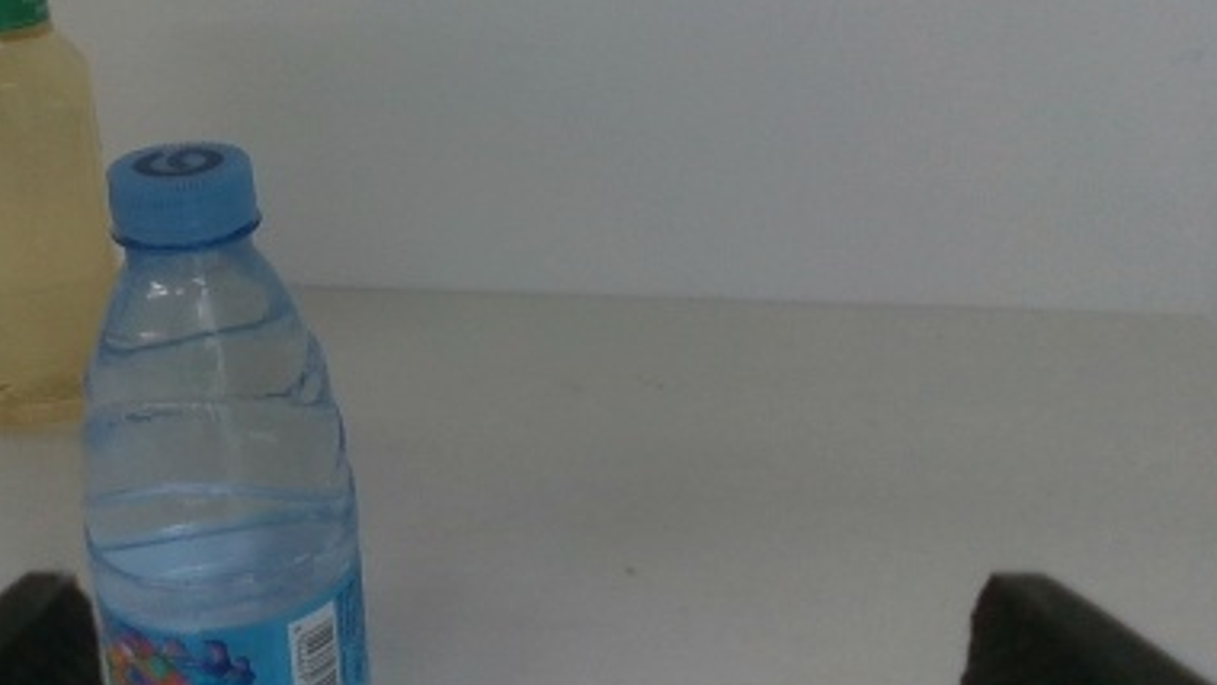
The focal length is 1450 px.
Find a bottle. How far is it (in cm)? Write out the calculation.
Position in the image: (212, 430)
Edge pixels: (89, 491), (351, 471)
Size in the image = √((351 - 89)² + (491 - 471)²) = 263 px
Real size ≈ 5.9 cm
Depth = focal length · real size / size in the image = 1450 · 5.9 / 263 = 32.5 cm
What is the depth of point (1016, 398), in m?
0.553
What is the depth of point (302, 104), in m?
0.641
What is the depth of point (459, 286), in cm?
66.5
